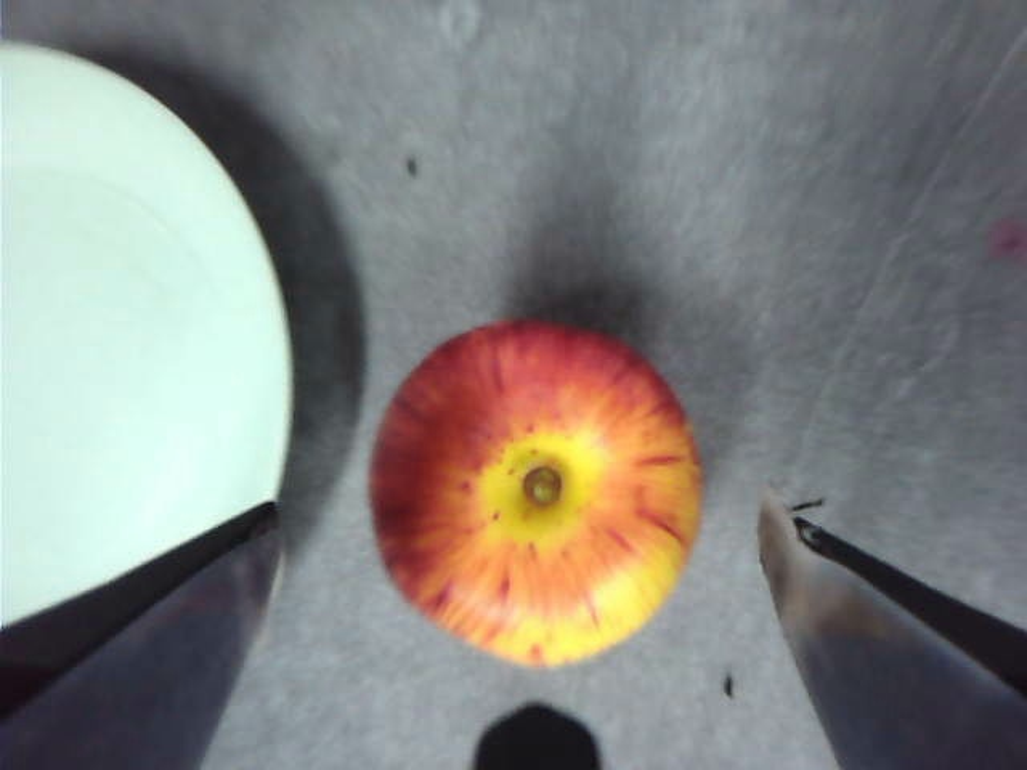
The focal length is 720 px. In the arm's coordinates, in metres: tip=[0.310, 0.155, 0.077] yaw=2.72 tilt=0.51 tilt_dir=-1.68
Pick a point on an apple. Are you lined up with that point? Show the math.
Apple: pixel (536, 477)
Where the gripper would land: (527, 521)
Offset right in the picture ≈ 0.002 m
Offset up in the picture ≈ 0.008 m
Picture right, in the arm's axes = (cos(yaw), sin(yaw)) = (cos(2.72), sin(2.72)) = (-0.912, 0.409)
Picture up, in the arm's axes = (-sin(yaw), cos(yaw)) = (-0.409, -0.912)
Move = offset right × picture right + offset up × picture up = 0.002 × (-0.912, 0.409) + 0.008 × (-0.409, -0.912) = (-0.005, -0.006) m
Target = tip + move = (0.310, 0.155) + (-0.005, -0.006) = (0.305, 0.149) m
Length of the move = √((-0.005)² + (-0.006)²) = 0.008 m
Lined up (within 0.02 m)? 0.008 < 0.02, so yes
